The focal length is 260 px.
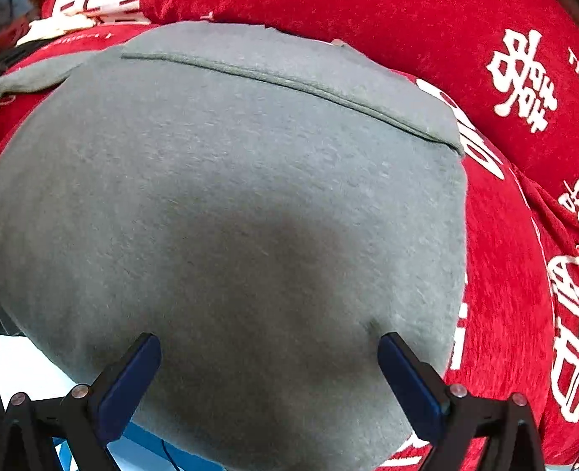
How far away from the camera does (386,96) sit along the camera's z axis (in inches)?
8.57

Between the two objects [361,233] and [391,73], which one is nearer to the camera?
[361,233]

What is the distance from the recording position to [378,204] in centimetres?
15.6

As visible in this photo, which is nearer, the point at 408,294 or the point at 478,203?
the point at 408,294

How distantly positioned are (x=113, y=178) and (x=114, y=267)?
0.06 metres

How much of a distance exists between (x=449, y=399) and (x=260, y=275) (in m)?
0.10

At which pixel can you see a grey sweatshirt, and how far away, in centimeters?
(224, 209), 13.3 centimeters

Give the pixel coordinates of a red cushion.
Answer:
[359,12]

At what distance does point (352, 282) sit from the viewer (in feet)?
0.42

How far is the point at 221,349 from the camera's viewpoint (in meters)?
0.10

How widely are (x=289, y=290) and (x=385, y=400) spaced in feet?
0.25

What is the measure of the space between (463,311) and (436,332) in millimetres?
33

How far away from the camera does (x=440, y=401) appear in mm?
60

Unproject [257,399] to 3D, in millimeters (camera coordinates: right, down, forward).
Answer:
(-13, 71, 97)

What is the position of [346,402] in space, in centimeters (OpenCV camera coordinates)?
(2.8, 7.7, 10.1)

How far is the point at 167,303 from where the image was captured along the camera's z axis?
108 mm

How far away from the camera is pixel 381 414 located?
10.0cm

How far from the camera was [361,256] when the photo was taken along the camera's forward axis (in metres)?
0.14
